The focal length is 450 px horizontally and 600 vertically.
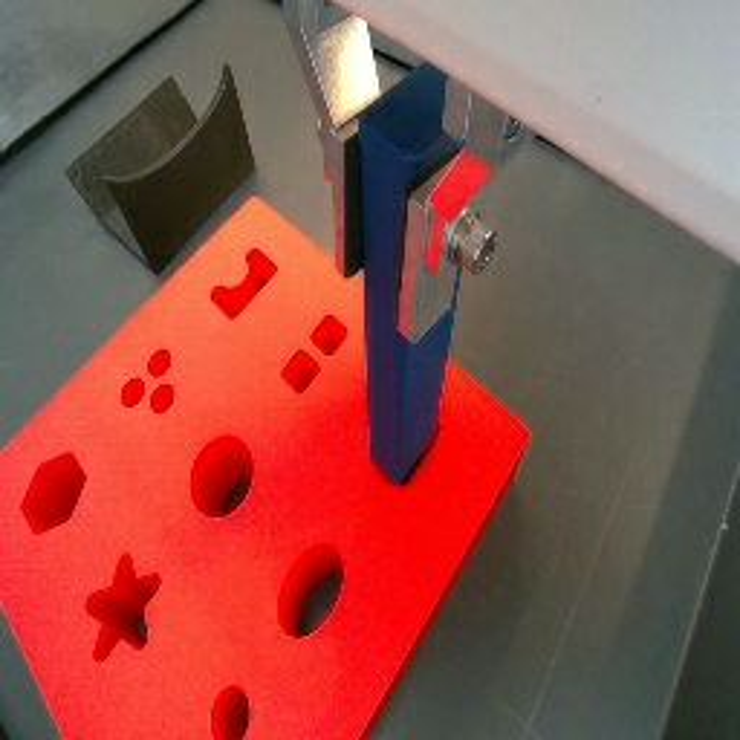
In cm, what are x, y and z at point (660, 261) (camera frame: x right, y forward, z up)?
(22.6, 33.9, 6.3)

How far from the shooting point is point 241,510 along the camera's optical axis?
236 mm

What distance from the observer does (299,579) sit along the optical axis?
23.6 centimetres

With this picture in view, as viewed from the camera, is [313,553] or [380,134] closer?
[380,134]

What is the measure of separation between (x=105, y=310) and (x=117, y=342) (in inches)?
3.85

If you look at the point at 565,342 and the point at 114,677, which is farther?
the point at 565,342

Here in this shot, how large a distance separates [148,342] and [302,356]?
0.099 metres

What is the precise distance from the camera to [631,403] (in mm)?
295

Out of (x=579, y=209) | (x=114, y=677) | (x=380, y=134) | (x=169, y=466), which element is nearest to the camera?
(x=380, y=134)

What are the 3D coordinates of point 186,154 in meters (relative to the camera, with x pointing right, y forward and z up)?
(-0.139, 0.357, 0.130)

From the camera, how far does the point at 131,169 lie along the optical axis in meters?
0.412

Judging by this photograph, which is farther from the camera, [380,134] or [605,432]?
[605,432]

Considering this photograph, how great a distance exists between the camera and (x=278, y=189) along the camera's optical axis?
0.406 m

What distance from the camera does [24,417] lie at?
330mm

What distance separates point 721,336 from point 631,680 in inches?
7.53

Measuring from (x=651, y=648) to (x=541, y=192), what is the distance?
264mm

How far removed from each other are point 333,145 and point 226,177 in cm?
30.6

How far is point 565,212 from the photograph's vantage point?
366 millimetres

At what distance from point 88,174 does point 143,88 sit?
14.1 cm

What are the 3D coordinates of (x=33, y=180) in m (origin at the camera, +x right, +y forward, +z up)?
(-0.324, 0.442, 0.142)

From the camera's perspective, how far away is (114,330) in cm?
35.7

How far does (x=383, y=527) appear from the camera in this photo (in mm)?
227

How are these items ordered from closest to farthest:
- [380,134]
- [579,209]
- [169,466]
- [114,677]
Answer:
1. [380,134]
2. [114,677]
3. [169,466]
4. [579,209]
